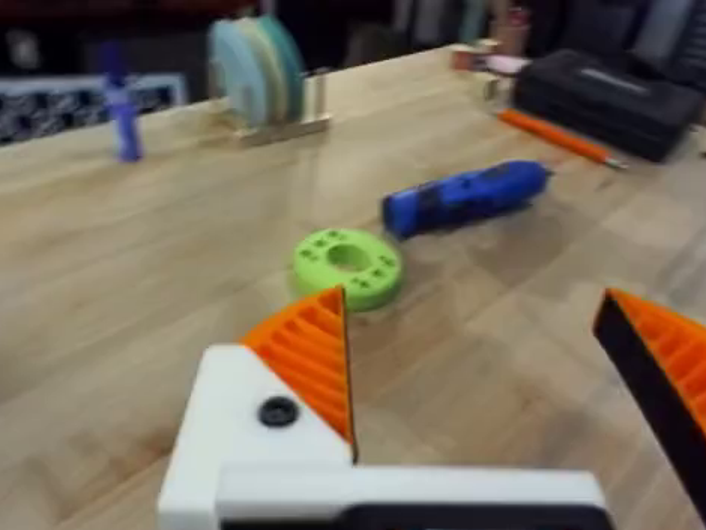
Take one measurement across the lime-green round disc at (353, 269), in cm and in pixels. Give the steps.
Actual span ≈ 8.9 cm
Edges: (295, 250), (398, 284)
Apparent span = √((398 - 295)² + (284 - 250)²) = 108 px
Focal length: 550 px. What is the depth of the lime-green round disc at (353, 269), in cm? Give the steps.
Distance from the camera = focal length · actual span / apparent span = 550 · 8.9 / 108 = 45.3 cm
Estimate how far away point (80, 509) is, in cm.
29.1
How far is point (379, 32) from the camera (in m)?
2.674
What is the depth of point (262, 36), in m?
0.577
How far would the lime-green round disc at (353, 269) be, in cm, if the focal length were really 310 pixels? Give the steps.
Distance from the camera = focal length · actual span / apparent span = 310 · 8.9 / 108 = 25.5 cm
